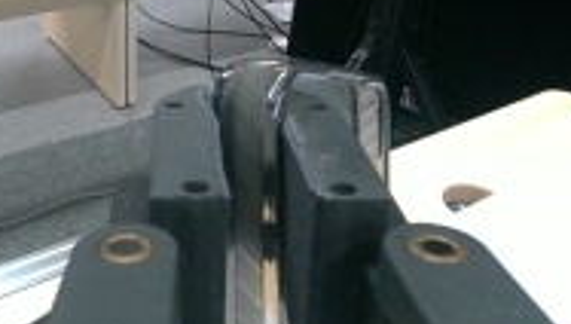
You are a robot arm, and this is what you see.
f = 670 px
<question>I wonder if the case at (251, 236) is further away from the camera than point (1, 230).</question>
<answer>No.</answer>
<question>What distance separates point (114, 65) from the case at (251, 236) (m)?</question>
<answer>Approximately 1.778 m.</answer>
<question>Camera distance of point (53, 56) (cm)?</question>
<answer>Approximately 206.8 cm.</answer>
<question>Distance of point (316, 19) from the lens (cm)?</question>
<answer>Approximately 162.0 cm.</answer>
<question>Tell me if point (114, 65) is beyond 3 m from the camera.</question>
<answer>No.</answer>
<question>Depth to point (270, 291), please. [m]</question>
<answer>Approximately 0.097 m.</answer>
